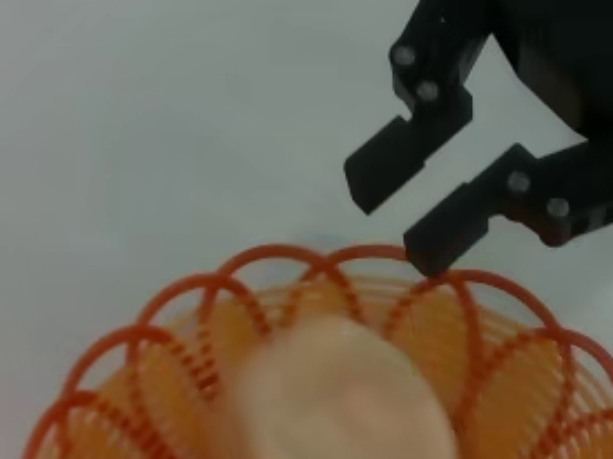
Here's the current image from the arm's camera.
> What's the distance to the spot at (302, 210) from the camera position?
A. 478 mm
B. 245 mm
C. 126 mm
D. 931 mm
A
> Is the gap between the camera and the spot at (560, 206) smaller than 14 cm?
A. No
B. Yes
A
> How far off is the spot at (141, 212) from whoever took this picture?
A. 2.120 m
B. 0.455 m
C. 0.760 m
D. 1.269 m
B
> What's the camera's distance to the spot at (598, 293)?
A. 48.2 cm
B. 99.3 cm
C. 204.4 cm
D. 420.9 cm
A
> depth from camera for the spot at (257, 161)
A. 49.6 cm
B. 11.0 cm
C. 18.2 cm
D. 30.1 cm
A
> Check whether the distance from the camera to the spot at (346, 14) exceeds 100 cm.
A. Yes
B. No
B
